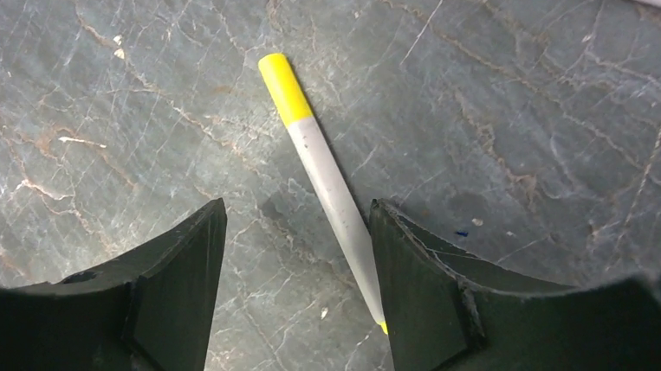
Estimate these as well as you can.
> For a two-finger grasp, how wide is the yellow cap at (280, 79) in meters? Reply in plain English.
roughly 0.012 metres
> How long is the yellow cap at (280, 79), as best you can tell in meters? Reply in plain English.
I'd put the yellow cap at (280, 79) at 0.030 metres.
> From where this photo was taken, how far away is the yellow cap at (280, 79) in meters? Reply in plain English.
Looks like 0.157 metres.
